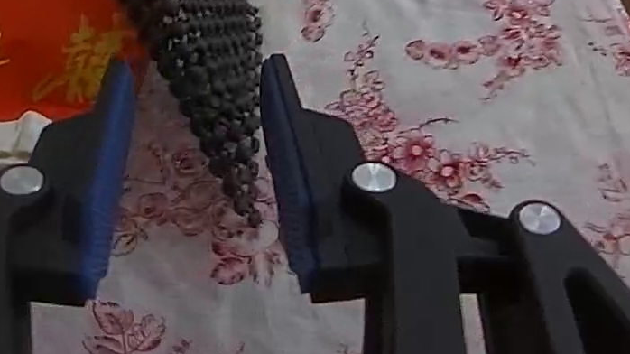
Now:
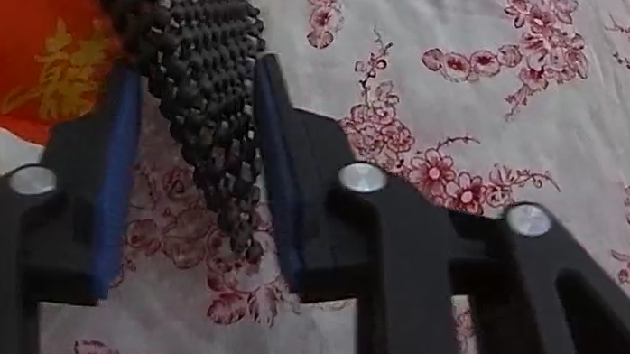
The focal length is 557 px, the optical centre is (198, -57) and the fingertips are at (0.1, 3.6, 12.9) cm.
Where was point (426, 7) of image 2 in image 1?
[411, 4]
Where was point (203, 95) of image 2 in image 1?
[208, 75]
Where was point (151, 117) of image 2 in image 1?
[161, 103]
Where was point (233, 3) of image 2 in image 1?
[234, 1]
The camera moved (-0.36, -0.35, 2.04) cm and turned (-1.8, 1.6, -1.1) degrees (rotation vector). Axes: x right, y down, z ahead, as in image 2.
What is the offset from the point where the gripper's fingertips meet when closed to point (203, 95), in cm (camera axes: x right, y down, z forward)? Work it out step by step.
In image 1: (208, 75)
Lens distortion: small
With the camera's turn undone = (208, 75) rotated by (1.8, -1.6, 1.1) degrees = (190, 57)
Disparity in y = 57 - 95 = -38 px
Pixels from centre = 57 - (-57) = 114 px
Depth = (focal length · move down - pixels from centre · move ahead) / disparity = (557 · (-0.35) - 114 · 2.04) / (-38) = (-194.95 - 232.56) / (-38) = -427.51 / (-38) = 11.3 cm
Right of the camera = (x - centre x) · depth / focal length = (203 - 198) · 11.3 / 557 = 0.1 cm
Down from the camera = (y - centre y) · depth / focal length = (95 - (-57)) · 11.3 / 557 = 3.1 cm
From the fingertips = (right, down, depth) - fingertips = (0.1, 3.1, 11.3) - (0.1, 3.6, 12.9) = (0.0, -0.5, -1.6) cm
Between the fingers? yes
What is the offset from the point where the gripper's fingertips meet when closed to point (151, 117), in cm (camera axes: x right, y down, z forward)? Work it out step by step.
In image 1: (161, 103)
Lens distortion: small
With the camera's turn undone = (161, 103) rotated by (1.8, -1.6, 1.1) degrees = (143, 84)
Disparity in y = 84 - 117 = -33 px
Pixels from centre = 84 - (-57) = 141 px
Depth = (focal length · move down - pixels from centre · move ahead) / disparity = (557 · (-0.35) - 141 · 2.04) / (-33) = (-194.95 - 287.64) / (-33) = -482.59 / (-33) = 14.6 cm
Right of the camera ≈ -1.3 cm
Down from the camera ≈ 4.7 cm
From the fingertips = (right, down, depth) - fingertips = (-1.3, 4.7, 14.6) - (0.1, 3.6, 12.9) = (-1.4, 1.1, 1.7) cm
Between the fingers? maybe
